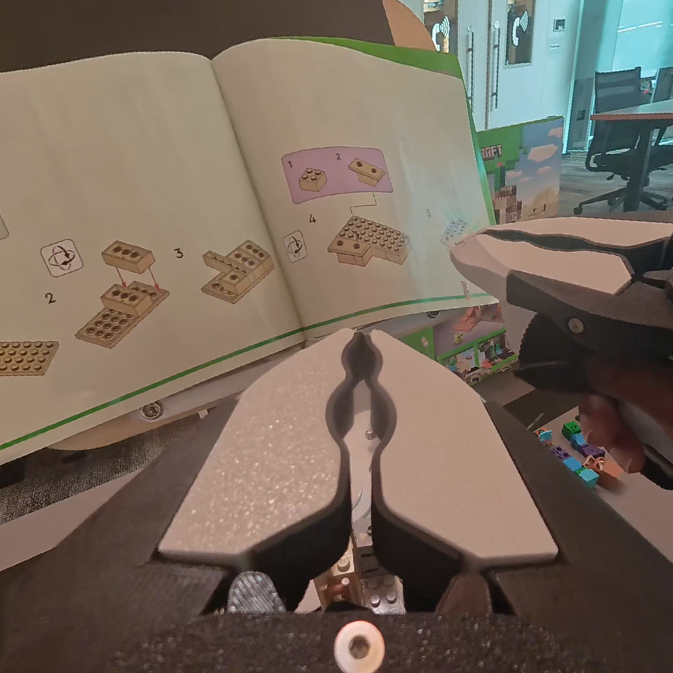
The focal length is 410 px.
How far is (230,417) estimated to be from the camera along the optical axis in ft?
0.30

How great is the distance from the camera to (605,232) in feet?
0.56

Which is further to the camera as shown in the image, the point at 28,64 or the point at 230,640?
the point at 28,64

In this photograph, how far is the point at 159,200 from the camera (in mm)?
237

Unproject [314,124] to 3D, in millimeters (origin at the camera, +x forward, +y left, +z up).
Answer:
(258, 12, 125)

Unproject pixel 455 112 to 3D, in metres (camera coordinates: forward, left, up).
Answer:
(0.324, -0.093, 0.169)

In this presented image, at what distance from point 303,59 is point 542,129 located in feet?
0.92

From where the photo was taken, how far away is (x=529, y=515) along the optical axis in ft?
0.21

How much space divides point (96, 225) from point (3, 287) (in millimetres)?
53

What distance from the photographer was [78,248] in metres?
0.23

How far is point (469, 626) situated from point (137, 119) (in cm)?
27.2

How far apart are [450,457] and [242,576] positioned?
4.2 cm

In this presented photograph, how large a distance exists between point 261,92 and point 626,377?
9.65 inches

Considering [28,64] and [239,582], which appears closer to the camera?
[239,582]

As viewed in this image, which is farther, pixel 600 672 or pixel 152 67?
pixel 152 67

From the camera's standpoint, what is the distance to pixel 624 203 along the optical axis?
2.94m

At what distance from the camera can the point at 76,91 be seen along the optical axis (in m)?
0.23

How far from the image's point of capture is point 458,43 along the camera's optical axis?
4.66 meters

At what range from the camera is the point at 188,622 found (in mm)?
54

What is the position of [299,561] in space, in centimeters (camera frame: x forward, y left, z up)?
(6.7, 0.6, -3.7)

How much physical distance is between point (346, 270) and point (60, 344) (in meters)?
0.15
